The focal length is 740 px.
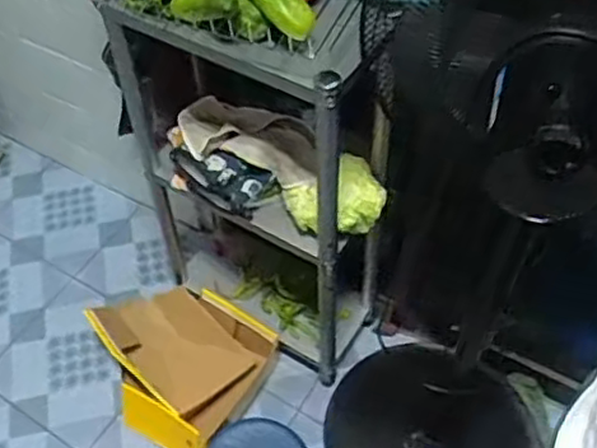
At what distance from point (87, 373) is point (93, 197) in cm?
46.6

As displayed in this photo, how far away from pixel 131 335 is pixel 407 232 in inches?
22.25

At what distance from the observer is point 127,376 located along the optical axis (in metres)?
1.34

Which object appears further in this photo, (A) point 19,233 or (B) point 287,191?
(A) point 19,233

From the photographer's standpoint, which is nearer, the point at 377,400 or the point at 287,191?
the point at 287,191

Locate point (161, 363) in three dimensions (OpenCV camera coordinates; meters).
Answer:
(-0.270, 0.271, 1.423)

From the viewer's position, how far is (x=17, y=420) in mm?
1400

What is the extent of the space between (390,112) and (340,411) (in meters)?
0.66

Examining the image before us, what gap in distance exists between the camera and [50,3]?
4.475 ft

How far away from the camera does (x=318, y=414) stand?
4.657 ft

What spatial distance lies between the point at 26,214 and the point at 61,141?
0.20 metres

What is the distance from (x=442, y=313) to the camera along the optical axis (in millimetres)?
1467

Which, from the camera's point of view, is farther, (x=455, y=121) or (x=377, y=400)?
(x=377, y=400)

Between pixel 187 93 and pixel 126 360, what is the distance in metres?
0.51

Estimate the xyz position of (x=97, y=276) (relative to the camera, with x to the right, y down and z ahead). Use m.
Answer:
(-0.449, 0.118, 1.604)

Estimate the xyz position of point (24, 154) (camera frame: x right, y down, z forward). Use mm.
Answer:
(-699, -176, 1810)

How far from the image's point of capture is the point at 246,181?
114.6cm

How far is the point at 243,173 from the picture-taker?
3.753 feet

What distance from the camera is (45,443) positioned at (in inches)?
53.93

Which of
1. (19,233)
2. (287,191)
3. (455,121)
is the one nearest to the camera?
(455,121)

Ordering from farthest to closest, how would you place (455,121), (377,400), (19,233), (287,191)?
(19,233) > (377,400) > (287,191) > (455,121)

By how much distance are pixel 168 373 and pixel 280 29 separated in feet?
2.54

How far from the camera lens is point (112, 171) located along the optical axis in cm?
172.5
